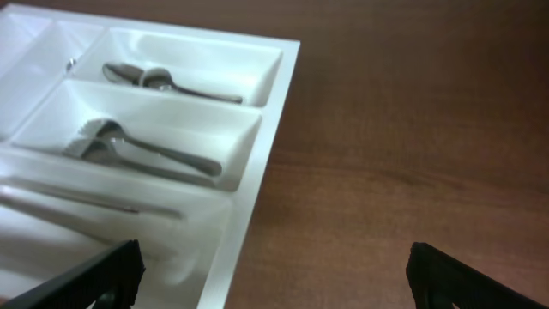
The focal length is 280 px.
Prompt: On which side, left or right, of the fingers is the silver utensil located at (99, 128)? Answer in JSON.
Response: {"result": "left"}

Prompt: What two moves in the plane perpendicular to the gripper's axis would put the TCP in line with the metal spoon located at (155, 80)? Answer in centimetres. No need to be exact. Answer in JSON. Use signs: + is right and up.
Response: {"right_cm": -16, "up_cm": 1}

Prompt: What's the along-axis gap between the gripper tips and the metal spoon located at (155, 80)? Answer in centimetres. No need to be exact. Answer in JSON.
Response: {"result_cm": 30}

